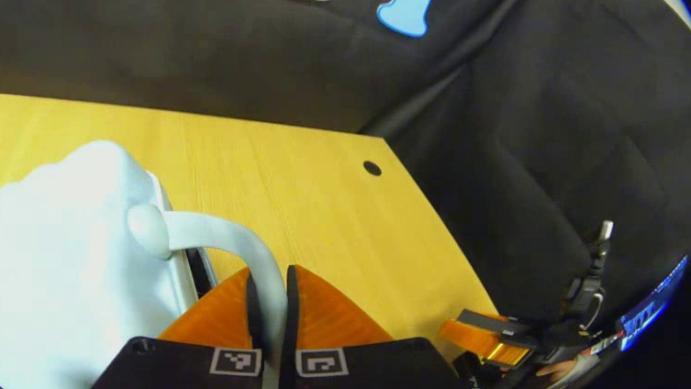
### Between the spot at pixel (70, 29) and the spot at pixel (468, 295), which is nearer the lens?
the spot at pixel (70, 29)

### Checking: how far is the spot at pixel (245, 354) from my camera right now, in cm?
6.8 cm

### What's the camera's distance to the spot at pixel (335, 294), in cm?
12.1 cm

### camera distance: the spot at pixel (174, 91) less than the spot at pixel (476, 142)?
yes

### Using depth, how far is the spot at pixel (468, 295) from the spot at pixel (245, 354), in cm?
62.0 cm

### Need depth of the spot at pixel (173, 126) from the camera. Measure in cm.
47.8 cm

### Distance between the spot at pixel (173, 126) and the spot at pixel (476, 142) please
Measure in cm.
84.6 cm

### distance the spot at pixel (174, 91) and the spot at pixel (335, 294)
Measure in cm.
54.3 cm

